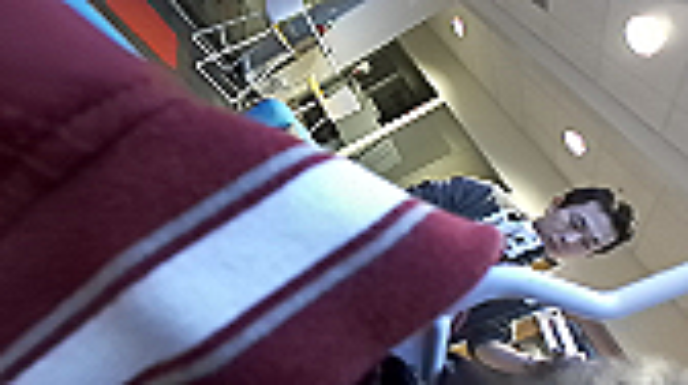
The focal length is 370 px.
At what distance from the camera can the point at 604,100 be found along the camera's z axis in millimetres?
2373
